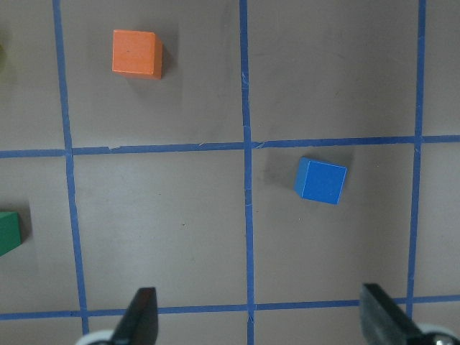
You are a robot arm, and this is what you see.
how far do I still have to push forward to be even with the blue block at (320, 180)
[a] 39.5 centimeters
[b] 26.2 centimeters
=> [b] 26.2 centimeters
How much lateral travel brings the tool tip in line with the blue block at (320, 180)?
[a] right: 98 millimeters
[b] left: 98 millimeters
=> [a] right: 98 millimeters
